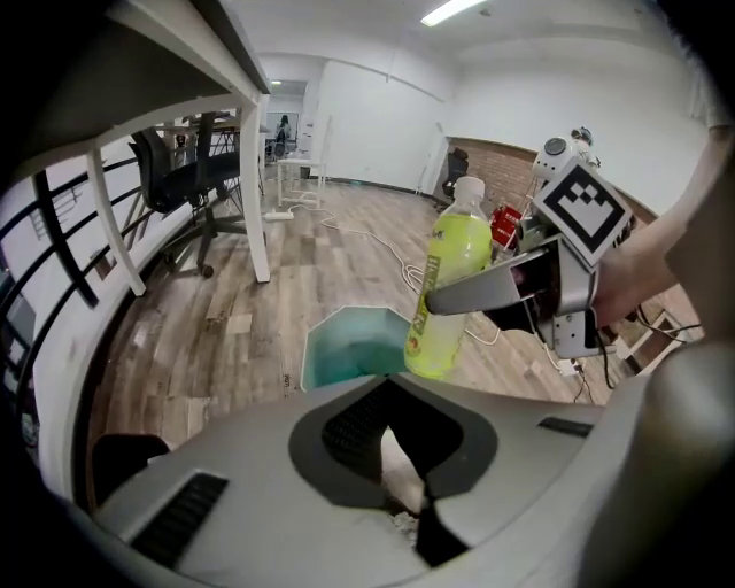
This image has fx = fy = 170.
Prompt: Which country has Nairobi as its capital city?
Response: Nairobi is the capital city of Kenya.

Prompt: is the white counter leg at column 258, row 217 further away than 1300 millimetres from cam
Format: JSON
Response: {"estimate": false}

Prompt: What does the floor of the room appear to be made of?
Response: The floor appears to be made of wood or wood-effect planks.

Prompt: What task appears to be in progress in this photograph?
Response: Placing a bottle into a bin

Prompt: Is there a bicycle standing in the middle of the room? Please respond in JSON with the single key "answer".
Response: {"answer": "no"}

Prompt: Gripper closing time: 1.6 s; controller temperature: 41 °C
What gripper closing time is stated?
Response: 1.6 s

Prompt: Is the distance from the camera to the upright yellow-green bottle at column 456, row 247 greater than the distance to the teal bin at column 345, row 345? Format: JSON
Response: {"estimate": false}

Prompt: How far does the camera sit from the spot at pixel column 386, row 364, in mm? Format: JSON
Response: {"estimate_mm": 415}

